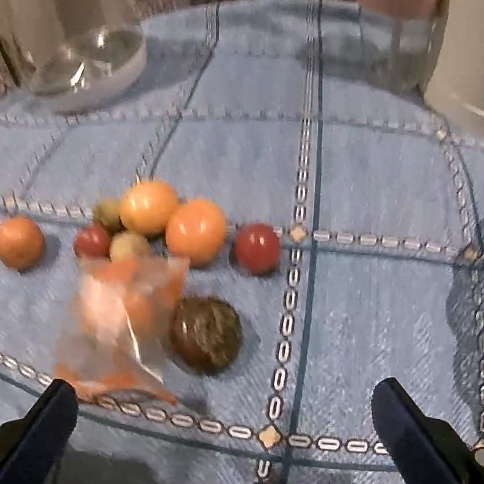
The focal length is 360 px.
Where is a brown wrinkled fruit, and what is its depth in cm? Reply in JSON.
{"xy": [206, 341], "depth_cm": 18.7}
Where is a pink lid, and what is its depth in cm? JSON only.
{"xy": [397, 7], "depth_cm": 21.8}
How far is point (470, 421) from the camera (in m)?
0.159
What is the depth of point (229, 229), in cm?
24.4
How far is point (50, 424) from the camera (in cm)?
8.7
